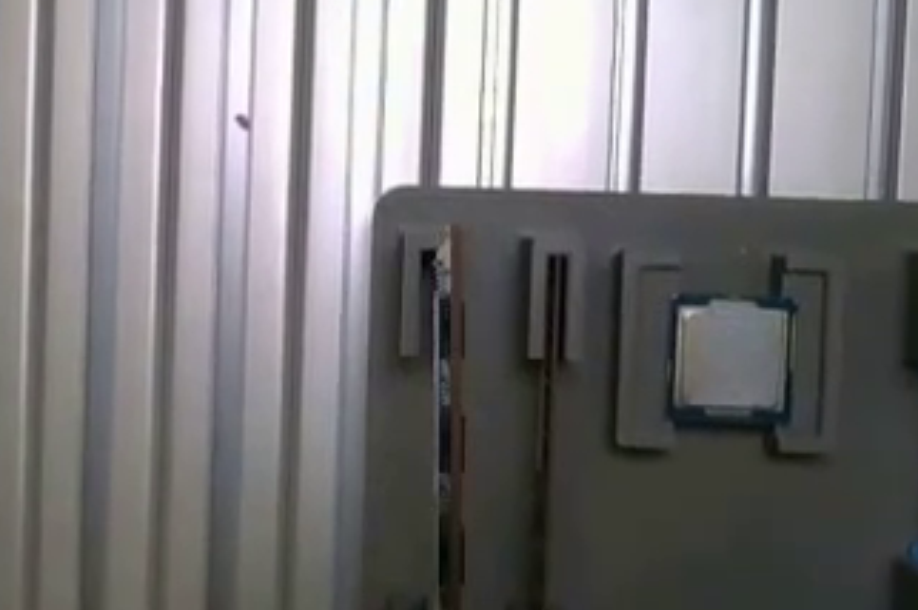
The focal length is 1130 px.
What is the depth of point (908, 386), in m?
0.33
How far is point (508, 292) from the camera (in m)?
0.33
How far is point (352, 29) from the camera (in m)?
0.34
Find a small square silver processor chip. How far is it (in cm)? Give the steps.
Location: (734, 343)
Edges: (729, 423), (734, 301)
Span in the image = √((734 − 729)² + (423 − 301)²) = 122 px
Physical span ≈ 3.6 cm
Distance = focal length × physical span ÷ span in the image = 1130 × 3.6 ÷ 122 = 33.3 cm
